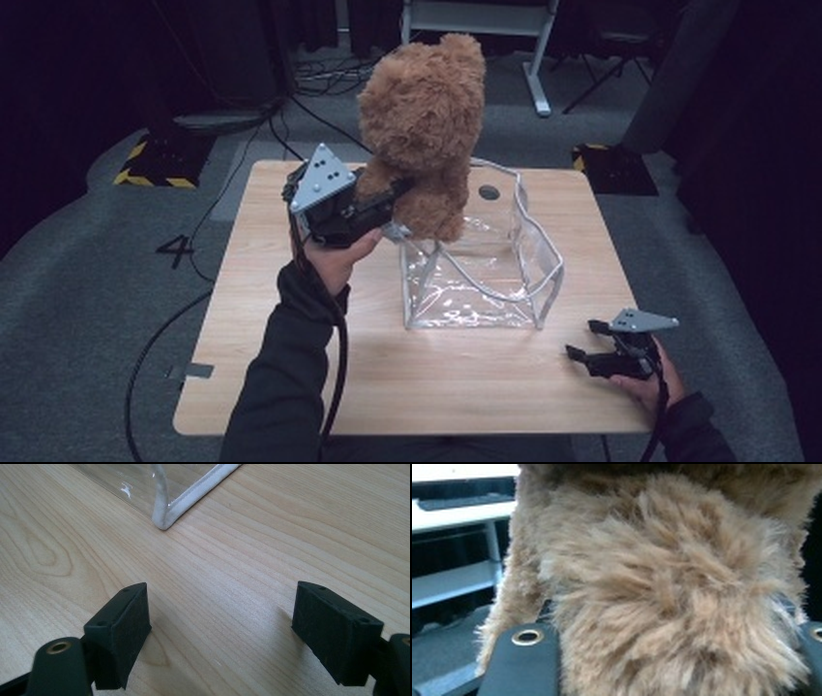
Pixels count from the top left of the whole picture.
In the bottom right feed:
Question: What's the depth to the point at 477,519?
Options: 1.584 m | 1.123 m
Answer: 1.584 m

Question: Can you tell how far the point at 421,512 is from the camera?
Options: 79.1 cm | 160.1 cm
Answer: 160.1 cm

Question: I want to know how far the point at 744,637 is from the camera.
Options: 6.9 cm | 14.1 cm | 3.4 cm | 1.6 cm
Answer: 6.9 cm

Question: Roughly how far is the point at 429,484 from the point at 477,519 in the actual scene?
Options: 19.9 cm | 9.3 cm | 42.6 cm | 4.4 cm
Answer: 42.6 cm

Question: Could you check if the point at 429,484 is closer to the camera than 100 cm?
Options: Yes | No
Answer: No

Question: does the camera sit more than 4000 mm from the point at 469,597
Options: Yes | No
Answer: No

